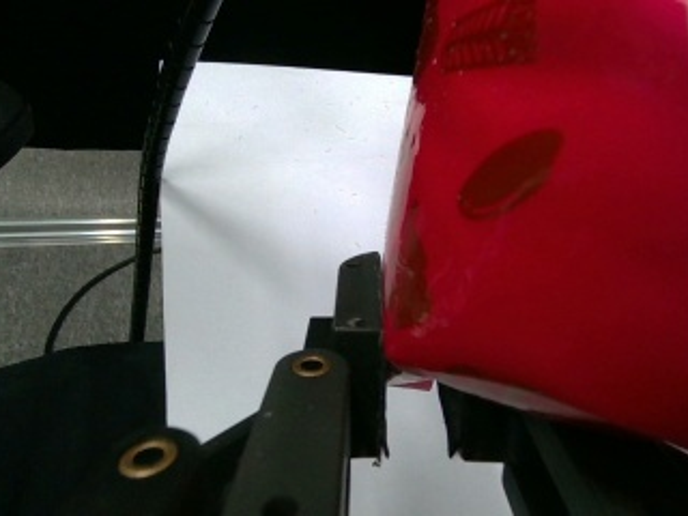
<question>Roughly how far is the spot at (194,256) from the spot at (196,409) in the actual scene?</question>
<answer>77 millimetres</answer>
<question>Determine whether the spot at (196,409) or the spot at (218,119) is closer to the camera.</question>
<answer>the spot at (196,409)</answer>
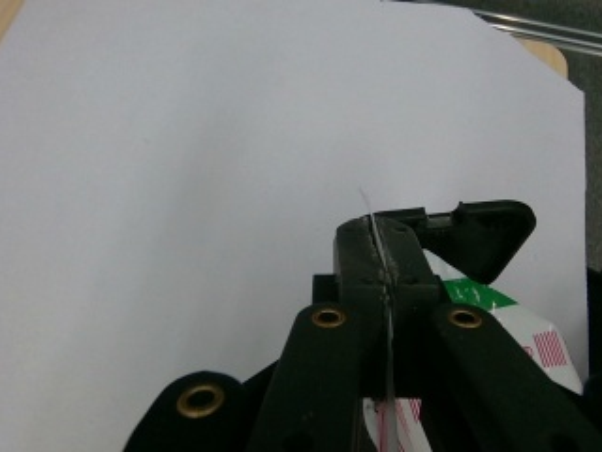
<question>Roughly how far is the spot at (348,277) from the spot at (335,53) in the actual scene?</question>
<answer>313 millimetres</answer>
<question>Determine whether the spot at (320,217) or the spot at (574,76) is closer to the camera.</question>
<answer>the spot at (320,217)</answer>
